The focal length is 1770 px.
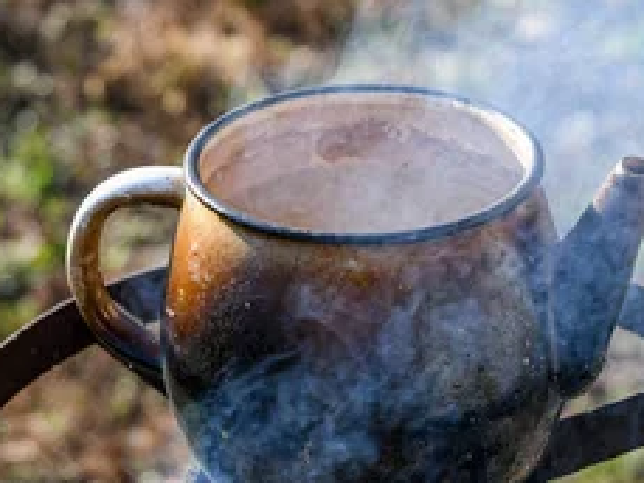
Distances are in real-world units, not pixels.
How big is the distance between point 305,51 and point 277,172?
9.90 ft

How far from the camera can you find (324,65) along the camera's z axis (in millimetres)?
4717

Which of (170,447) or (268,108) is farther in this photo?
(170,447)

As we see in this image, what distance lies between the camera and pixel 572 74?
4667mm

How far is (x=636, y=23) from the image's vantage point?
15.7 feet

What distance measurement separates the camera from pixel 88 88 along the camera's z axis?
15.4 feet

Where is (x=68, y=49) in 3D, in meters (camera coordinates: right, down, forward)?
(-0.68, -0.52, 4.86)

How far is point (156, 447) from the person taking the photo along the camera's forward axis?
357 centimetres

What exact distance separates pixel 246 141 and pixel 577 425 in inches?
18.9

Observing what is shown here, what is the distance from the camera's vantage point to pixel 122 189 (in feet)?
5.71

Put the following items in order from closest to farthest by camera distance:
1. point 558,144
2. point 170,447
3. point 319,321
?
point 319,321
point 170,447
point 558,144

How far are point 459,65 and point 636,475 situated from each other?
155 cm

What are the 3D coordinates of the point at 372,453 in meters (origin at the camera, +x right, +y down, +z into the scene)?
(0.05, 0.20, 1.63)

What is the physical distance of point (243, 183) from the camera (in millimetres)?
1767

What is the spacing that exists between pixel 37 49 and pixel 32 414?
1.49m

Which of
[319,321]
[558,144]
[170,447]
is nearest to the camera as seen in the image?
[319,321]

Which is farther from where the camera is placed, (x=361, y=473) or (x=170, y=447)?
(x=170, y=447)

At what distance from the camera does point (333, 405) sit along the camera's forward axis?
1.62m

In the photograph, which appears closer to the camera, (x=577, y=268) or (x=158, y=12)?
(x=577, y=268)

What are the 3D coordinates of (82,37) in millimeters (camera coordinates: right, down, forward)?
(-655, -560, 4930)

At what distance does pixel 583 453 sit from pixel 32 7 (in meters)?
3.42

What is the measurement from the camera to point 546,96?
15.0 ft

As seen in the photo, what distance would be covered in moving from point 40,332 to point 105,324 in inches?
6.9
